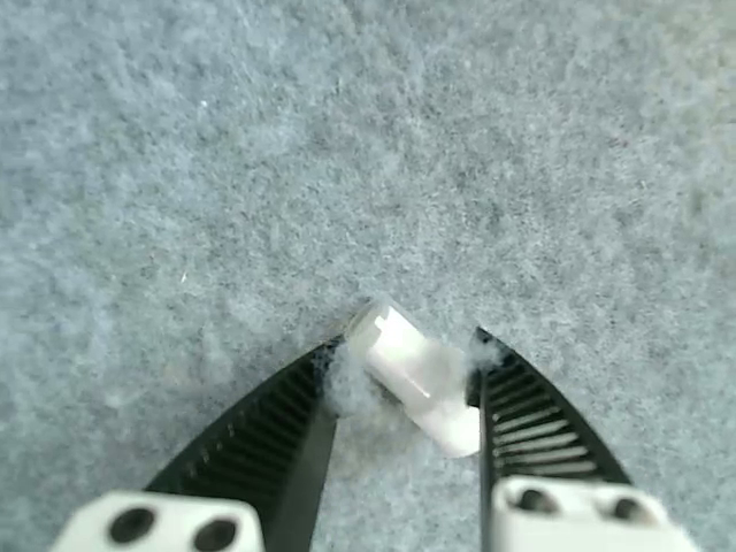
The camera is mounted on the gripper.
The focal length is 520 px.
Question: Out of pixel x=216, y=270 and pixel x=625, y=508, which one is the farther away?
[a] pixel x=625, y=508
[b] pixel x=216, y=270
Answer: b

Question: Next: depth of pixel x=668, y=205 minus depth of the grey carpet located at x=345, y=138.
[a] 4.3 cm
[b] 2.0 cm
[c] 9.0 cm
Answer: b

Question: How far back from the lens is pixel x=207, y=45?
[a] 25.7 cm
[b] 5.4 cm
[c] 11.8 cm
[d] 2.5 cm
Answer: c

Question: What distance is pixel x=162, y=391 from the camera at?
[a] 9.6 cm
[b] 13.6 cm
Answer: b

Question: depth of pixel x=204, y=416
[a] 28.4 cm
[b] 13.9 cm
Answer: b

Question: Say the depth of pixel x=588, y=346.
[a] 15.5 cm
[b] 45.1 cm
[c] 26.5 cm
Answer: a

